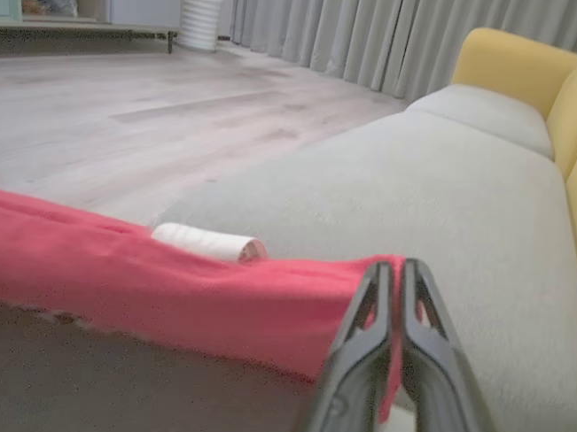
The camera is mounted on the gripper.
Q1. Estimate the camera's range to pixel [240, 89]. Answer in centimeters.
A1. roughly 256.8 cm

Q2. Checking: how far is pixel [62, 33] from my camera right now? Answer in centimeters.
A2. roughly 287.1 cm

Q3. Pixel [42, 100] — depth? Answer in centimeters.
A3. roughly 181.3 cm

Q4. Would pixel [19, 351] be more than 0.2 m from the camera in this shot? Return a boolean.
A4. true

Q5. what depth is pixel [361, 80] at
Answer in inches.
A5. roughly 138.1 in

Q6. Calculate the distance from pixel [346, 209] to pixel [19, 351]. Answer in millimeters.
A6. roughly 372 mm

